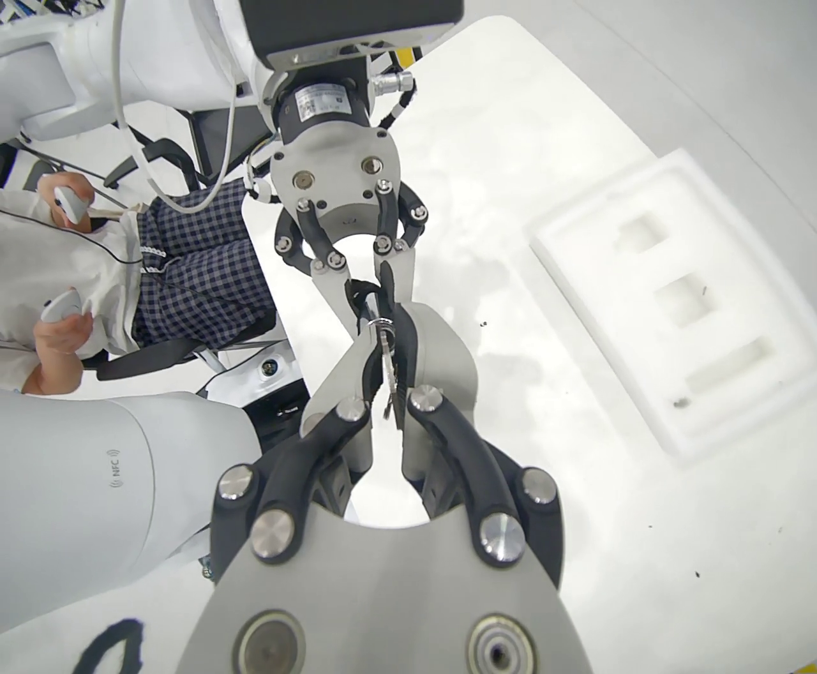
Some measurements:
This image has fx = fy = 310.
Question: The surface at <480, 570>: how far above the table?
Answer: It's 377 millimeters up.

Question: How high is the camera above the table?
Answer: The camera is at 437 millimeters.

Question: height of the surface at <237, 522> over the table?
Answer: Its height is 385 millimeters.

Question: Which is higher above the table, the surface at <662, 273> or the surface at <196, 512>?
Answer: It's the surface at <196, 512>.

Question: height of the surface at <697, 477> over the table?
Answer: Its height is 0 millimeters.

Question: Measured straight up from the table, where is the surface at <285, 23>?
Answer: It's 380 millimeters up.

